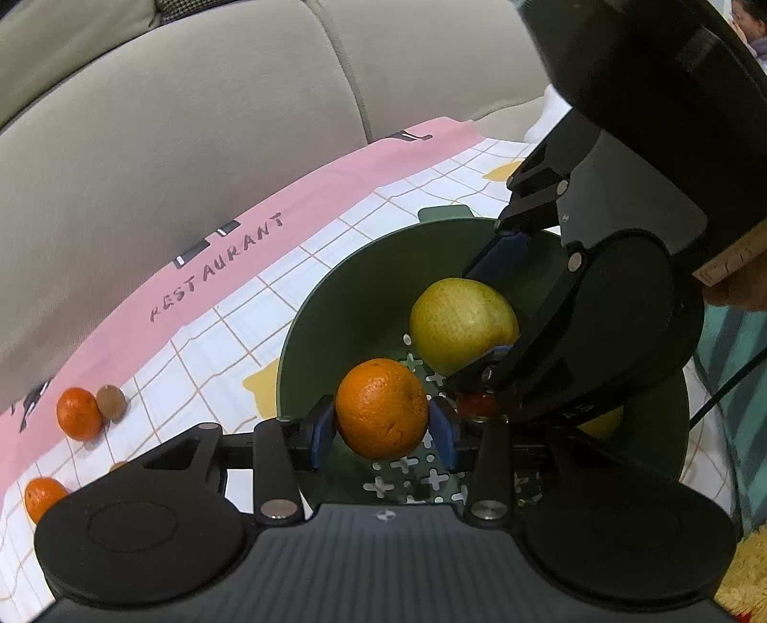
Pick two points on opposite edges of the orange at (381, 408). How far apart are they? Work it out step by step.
Physical span: about 4.1 cm
Edges: (381, 358), (381, 460)
Span in pixels = 460 - 358 = 102 px
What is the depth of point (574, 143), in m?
0.125
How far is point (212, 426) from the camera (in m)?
0.094
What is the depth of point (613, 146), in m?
0.091
